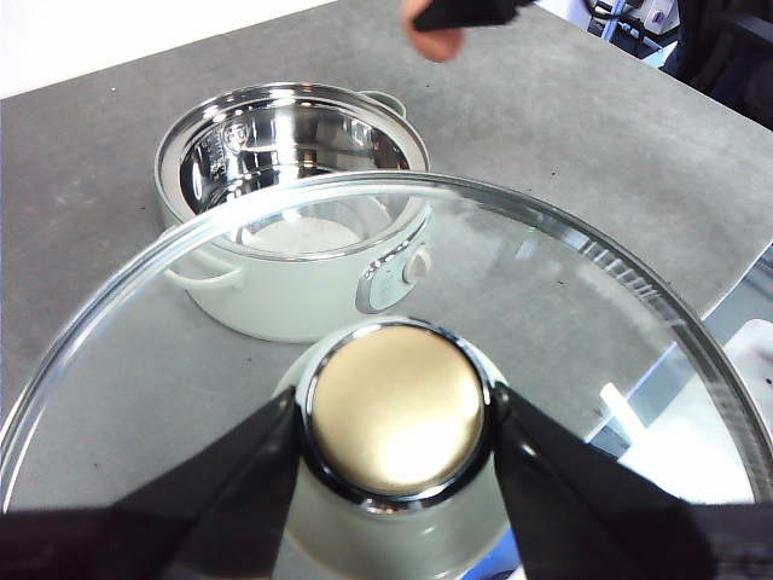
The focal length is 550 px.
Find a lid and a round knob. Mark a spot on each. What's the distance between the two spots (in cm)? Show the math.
Lid: pixel (146, 380), depth ≈ 48.4 cm
Round knob: pixel (399, 393), depth ≈ 11.3 cm
Offset across the image ≈ 22.6 cm
Depth offset = 48.4 - 11.3 = 37.1 cm
Distance = sqrt(offset across the image^2 + depth offset^2) = sqrt(22.6^2 + 37.1^2) = 43.4 cm
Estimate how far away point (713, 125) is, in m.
0.83
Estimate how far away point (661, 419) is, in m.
0.45
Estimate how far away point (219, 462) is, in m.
0.09
